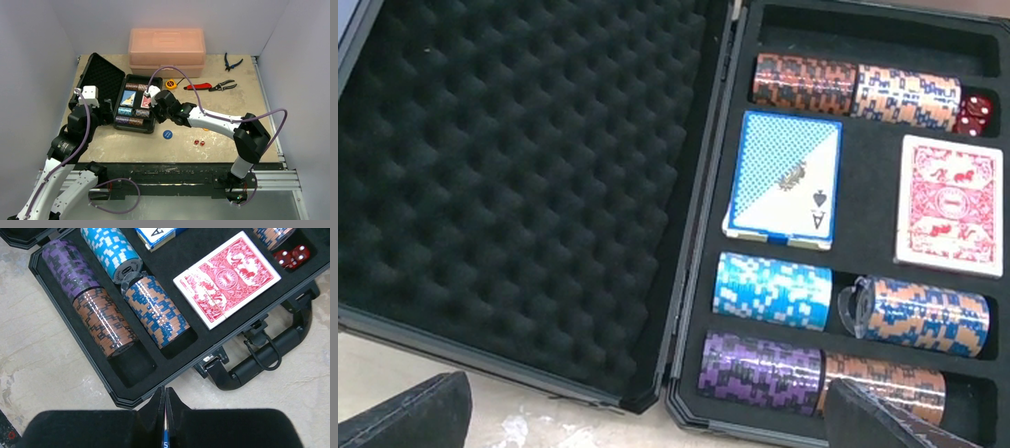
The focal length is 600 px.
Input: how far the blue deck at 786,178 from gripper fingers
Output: 28.0 cm.
